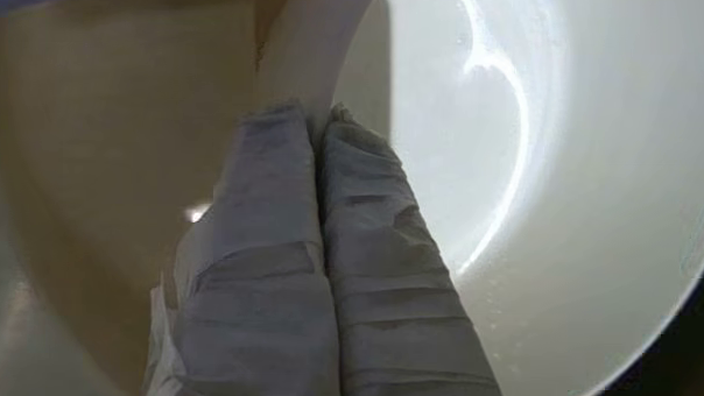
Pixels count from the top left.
Checking: how far is the point at (15, 101) from the cream plate at (115, 96) (inches)? Tell me briefly.

Roughly 0.9 inches.

How much distance separates the camera from the cream plate at (115, 96) (inches)? Tell me briefly.

6.6 inches.

The point at (79, 48) — depth (inches)? Answer in a sentence.

It's 6.3 inches away.

distance from the point at (125, 161) to the point at (48, 189) (inches)? Answer in a sentence.

I get 0.8 inches.

From the camera's point of view, is the point at (63, 175) more than 10 inches away? Write 1 for yes and 0 for no.

0

